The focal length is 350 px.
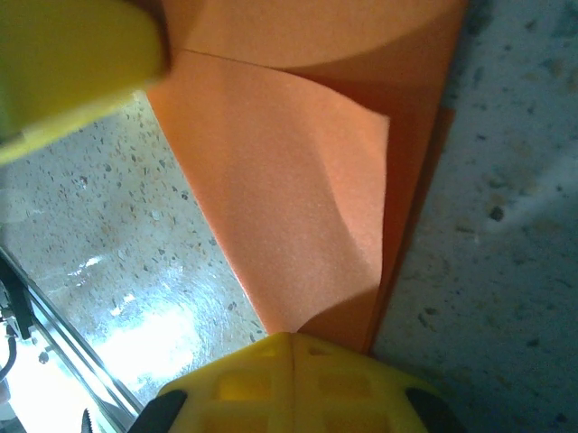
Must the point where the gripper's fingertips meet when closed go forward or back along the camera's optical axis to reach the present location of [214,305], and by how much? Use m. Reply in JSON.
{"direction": "forward", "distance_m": 0.020}

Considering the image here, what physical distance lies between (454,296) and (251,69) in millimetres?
59

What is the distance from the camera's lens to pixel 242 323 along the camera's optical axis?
0.347 ft

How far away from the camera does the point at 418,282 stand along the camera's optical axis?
0.215 feet

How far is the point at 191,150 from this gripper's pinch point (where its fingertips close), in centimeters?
6.0

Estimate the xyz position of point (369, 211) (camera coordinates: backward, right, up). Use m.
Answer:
(-0.065, 0.015, 0.002)

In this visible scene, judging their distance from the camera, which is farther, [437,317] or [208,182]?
[208,182]

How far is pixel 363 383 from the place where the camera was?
0.07 metres

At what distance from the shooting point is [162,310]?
13.8cm

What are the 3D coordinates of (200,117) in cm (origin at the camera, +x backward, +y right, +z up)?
(-8.7, -2.2, 2.5)

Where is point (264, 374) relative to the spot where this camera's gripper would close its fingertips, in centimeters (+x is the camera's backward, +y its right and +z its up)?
(2.2, -0.7, 0.4)

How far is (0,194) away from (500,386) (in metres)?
0.30

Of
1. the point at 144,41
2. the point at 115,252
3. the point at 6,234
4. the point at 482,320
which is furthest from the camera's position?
the point at 6,234

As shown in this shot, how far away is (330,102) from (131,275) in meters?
0.12

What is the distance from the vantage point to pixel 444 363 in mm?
67

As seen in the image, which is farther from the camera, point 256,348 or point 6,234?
point 6,234

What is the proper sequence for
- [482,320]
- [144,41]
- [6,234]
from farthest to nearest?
1. [6,234]
2. [144,41]
3. [482,320]

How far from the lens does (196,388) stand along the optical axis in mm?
64

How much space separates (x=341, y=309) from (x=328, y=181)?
0.094 feet

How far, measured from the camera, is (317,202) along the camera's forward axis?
72 mm

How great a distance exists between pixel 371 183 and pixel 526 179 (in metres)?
0.02

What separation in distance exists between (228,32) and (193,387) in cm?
7.0

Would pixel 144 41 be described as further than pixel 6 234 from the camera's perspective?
No

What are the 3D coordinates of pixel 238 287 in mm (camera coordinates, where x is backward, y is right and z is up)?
(-102, -15, -19)

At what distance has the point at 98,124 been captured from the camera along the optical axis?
4.87 inches

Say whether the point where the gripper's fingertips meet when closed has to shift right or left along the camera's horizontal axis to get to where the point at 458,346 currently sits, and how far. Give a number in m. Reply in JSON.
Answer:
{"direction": "right", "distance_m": 0.030}

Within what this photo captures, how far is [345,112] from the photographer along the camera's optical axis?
62mm
